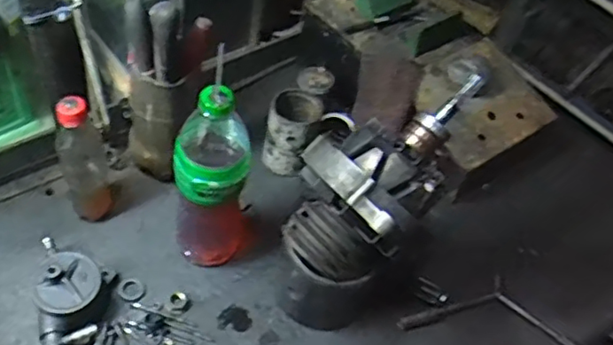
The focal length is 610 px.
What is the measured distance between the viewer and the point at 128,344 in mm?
668

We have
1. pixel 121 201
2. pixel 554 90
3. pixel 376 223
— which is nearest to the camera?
pixel 376 223

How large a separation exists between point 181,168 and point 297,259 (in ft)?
0.51

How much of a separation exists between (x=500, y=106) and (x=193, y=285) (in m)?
0.48

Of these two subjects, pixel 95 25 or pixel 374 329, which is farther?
pixel 95 25

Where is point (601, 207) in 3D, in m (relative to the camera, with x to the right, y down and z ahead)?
(0.398, 0.050, 0.911)

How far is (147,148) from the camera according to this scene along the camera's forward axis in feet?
2.54

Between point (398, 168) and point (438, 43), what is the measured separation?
0.42m

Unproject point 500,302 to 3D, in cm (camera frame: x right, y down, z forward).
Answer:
(22.8, 15.8, 78.0)

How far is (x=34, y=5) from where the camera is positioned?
60.0cm

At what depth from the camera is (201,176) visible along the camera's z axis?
0.60m

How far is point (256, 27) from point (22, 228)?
0.47 metres

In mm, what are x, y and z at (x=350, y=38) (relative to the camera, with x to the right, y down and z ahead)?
(57, -193, 899)

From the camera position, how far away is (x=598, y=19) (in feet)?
4.94

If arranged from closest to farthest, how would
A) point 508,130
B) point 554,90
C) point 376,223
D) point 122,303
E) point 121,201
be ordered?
point 376,223
point 122,303
point 121,201
point 508,130
point 554,90

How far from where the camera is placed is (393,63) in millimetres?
838

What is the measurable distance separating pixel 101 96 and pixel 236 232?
243mm

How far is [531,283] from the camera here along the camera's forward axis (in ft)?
2.70

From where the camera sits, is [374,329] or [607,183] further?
[607,183]

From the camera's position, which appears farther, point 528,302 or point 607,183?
point 607,183

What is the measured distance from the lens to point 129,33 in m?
0.67

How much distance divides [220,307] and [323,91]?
0.34m

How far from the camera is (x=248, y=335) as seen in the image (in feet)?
2.31
